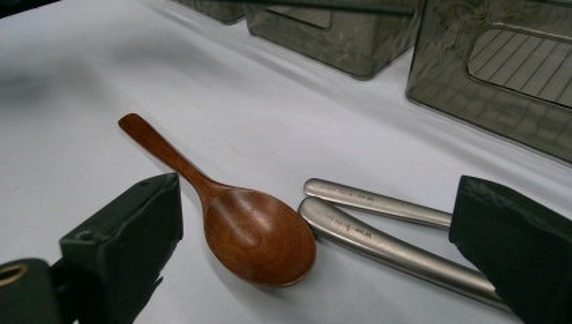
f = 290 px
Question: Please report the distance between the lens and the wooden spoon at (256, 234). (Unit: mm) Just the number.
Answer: 128

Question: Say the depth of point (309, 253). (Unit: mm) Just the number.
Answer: 123

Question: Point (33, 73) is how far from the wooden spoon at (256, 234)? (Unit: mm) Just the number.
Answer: 326

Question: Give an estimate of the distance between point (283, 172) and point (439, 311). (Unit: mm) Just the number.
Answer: 102

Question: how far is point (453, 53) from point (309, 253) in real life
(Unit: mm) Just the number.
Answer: 137

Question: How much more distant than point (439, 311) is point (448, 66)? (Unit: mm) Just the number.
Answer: 53

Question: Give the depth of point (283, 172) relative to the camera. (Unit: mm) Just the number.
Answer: 176

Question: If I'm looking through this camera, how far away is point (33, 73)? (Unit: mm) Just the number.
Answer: 300

